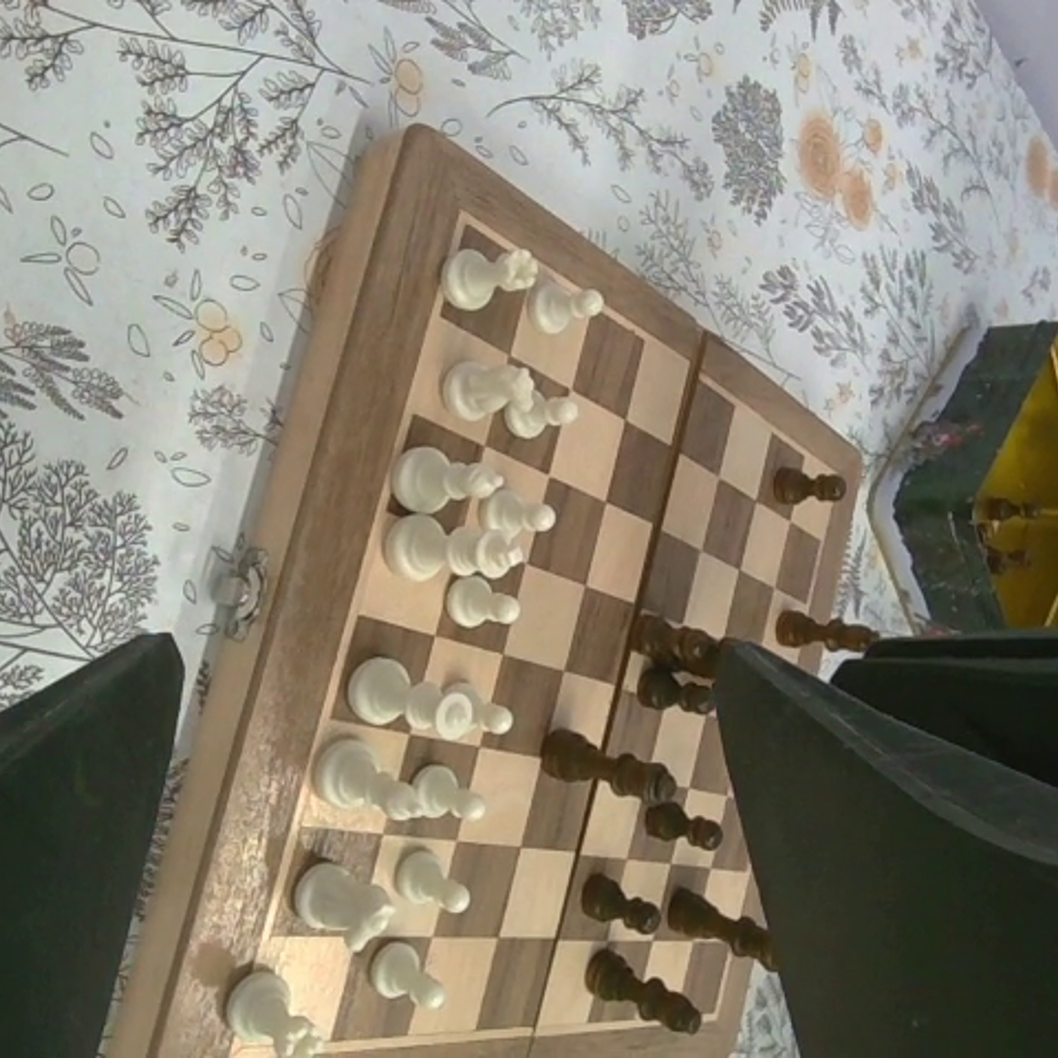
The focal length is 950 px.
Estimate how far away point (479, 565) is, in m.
0.25
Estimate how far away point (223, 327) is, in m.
0.27
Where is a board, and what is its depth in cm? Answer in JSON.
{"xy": [547, 662], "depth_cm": 32.3}
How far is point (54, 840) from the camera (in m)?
0.10
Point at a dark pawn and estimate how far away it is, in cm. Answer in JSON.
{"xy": [607, 902], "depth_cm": 34.4}
